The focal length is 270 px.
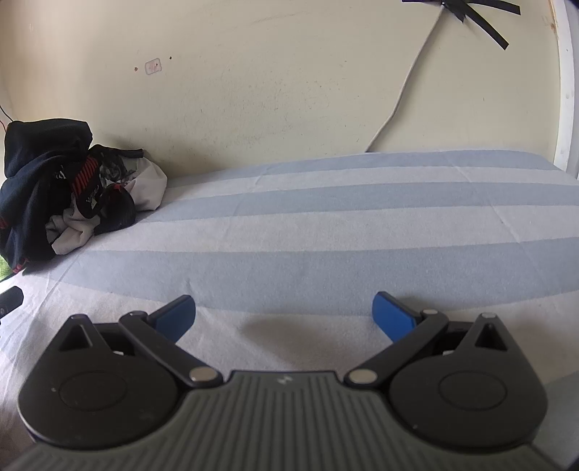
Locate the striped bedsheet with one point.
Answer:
(326, 225)

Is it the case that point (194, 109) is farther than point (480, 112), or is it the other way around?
point (194, 109)

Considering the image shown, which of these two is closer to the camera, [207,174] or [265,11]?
[265,11]

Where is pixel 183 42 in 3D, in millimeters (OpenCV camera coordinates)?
(-192, -353, 370)

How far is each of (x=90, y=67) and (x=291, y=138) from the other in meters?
0.54

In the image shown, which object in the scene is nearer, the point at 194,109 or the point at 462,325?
the point at 462,325

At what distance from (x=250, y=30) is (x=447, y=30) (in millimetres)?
308

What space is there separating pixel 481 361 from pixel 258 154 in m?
0.46

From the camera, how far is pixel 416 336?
7.4 cm

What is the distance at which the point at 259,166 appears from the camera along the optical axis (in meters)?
0.45

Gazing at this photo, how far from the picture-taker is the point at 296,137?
425 millimetres

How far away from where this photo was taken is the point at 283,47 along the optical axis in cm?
34.8

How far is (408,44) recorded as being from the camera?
297 mm

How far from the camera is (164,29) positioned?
0.36 m

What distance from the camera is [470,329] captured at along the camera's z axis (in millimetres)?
72

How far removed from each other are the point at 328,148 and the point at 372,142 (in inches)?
2.88

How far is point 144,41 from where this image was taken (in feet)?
1.23

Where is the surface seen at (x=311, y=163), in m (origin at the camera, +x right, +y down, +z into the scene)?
(0.031, -0.111, 0.393)
